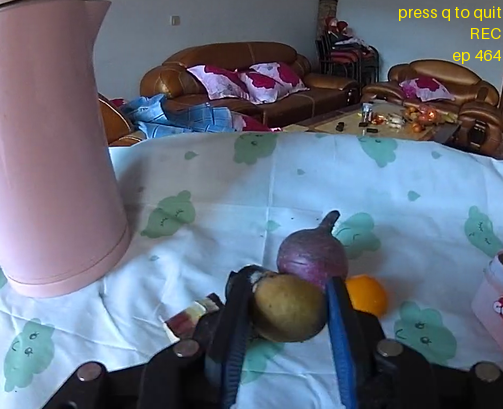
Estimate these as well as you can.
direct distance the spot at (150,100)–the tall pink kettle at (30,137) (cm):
120.0
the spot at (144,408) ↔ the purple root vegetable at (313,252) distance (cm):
16.2
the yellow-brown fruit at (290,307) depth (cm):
10.2
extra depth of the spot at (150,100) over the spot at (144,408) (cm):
123.0
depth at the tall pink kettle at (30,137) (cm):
18.7
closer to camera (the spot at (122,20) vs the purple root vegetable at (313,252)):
purple root vegetable at (313,252)
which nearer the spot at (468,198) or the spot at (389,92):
spot at (468,198)
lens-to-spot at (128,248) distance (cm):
28.3
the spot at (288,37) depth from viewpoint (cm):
365.8
